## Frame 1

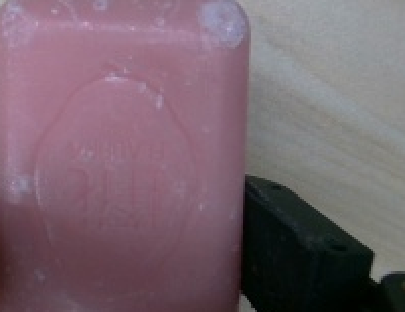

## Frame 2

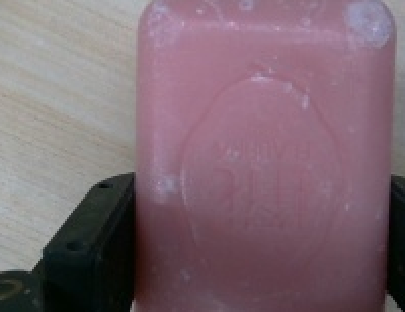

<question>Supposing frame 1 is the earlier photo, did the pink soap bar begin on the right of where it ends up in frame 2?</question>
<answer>no</answer>
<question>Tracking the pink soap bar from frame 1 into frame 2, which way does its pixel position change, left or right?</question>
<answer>right</answer>
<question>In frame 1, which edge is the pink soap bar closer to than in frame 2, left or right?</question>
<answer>left</answer>
